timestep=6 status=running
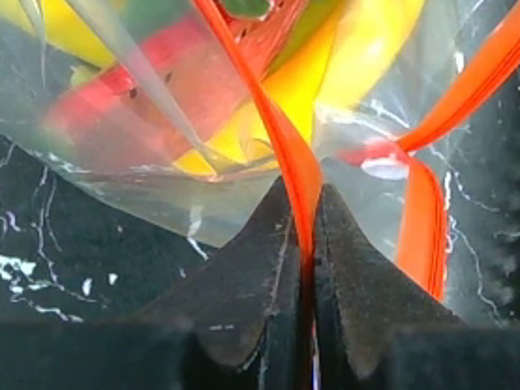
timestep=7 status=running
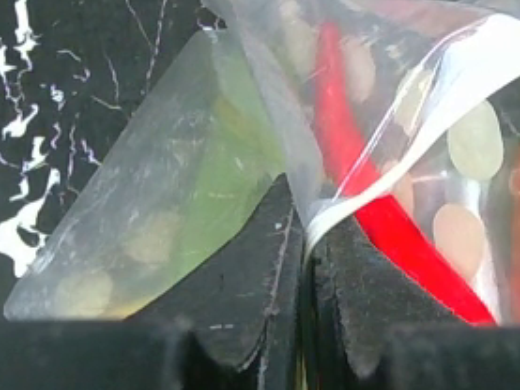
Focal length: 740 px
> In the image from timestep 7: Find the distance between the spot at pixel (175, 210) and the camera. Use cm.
~37.8 cm.
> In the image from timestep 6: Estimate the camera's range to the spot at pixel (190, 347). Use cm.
~4.0 cm.
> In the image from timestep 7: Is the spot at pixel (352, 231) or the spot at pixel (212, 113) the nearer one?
The spot at pixel (352, 231).
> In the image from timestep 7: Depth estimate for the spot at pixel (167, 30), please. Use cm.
~40.3 cm.
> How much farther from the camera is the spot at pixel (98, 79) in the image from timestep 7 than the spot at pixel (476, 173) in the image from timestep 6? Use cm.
6.0 cm.
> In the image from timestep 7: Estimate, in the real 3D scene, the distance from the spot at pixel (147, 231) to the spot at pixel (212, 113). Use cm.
~6.9 cm.
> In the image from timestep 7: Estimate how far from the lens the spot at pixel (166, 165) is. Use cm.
~38.4 cm.
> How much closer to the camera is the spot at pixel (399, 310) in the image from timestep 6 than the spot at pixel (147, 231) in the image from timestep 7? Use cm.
29.5 cm.
